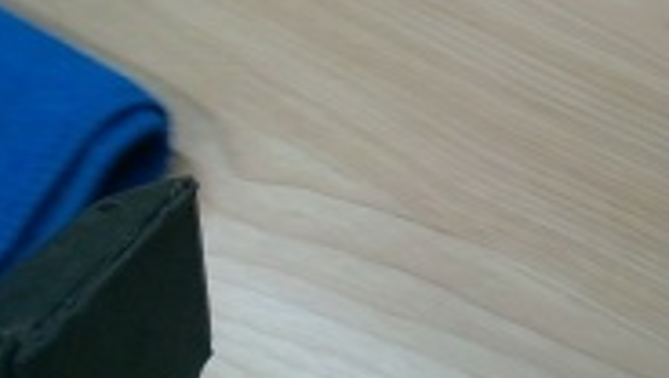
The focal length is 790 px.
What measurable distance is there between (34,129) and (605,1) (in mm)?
157

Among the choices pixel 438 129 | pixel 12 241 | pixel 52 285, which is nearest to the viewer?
pixel 52 285

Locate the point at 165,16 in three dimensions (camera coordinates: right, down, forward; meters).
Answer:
(-0.051, -0.053, 0.253)

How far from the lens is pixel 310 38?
0.774 ft

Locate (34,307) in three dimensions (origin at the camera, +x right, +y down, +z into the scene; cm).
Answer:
(-2.5, 1.0, 7.3)

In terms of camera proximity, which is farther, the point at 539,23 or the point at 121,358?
the point at 539,23

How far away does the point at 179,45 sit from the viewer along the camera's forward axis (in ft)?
0.801

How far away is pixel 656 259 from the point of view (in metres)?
0.172

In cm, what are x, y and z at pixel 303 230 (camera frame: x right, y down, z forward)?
(-0.7, 1.0, 19.6)

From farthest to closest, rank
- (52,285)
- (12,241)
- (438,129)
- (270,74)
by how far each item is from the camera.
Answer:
(270,74)
(438,129)
(12,241)
(52,285)

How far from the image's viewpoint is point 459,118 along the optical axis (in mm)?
208

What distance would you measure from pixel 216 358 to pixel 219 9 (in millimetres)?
116

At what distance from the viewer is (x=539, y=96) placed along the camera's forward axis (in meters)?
0.207

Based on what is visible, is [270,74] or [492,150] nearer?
[492,150]

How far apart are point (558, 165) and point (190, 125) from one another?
3.93 inches

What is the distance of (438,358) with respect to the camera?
0.558 ft

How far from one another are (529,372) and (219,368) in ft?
0.219

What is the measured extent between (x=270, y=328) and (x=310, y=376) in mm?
15

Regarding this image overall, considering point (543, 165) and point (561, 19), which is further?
point (561, 19)

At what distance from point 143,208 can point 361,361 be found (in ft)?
0.304

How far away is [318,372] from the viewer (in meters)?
0.174

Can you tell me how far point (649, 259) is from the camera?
17.3 cm

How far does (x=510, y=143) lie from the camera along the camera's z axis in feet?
0.655
